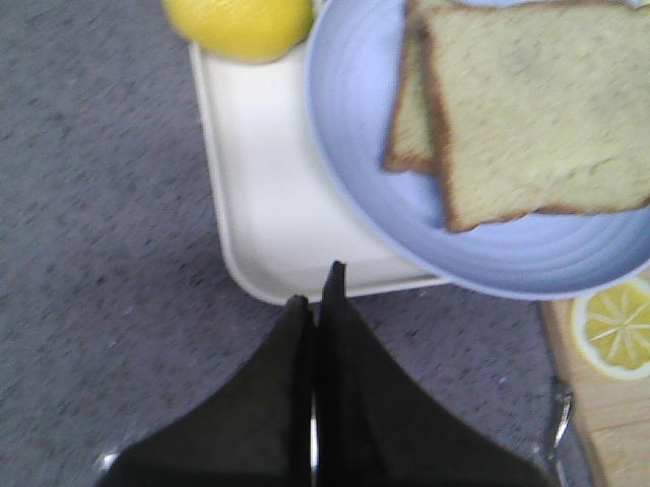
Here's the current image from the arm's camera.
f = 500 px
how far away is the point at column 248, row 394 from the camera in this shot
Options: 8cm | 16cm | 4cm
8cm

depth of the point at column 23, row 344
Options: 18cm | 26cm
26cm

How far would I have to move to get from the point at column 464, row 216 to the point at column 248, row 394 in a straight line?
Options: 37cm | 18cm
18cm

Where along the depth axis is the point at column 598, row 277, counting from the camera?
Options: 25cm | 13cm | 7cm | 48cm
25cm

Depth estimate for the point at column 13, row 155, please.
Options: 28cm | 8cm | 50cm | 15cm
28cm

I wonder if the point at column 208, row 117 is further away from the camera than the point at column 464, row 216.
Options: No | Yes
Yes

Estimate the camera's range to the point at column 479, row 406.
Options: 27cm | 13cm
27cm

